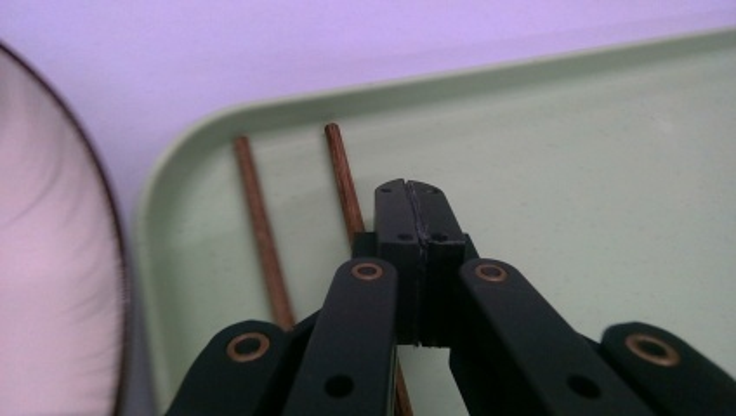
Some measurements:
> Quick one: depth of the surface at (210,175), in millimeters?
113
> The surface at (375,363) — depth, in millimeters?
51
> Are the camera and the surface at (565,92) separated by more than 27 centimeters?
No
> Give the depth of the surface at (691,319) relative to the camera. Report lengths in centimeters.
12.2
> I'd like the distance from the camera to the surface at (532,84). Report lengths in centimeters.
14.4
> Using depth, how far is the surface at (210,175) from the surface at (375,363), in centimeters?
8.5
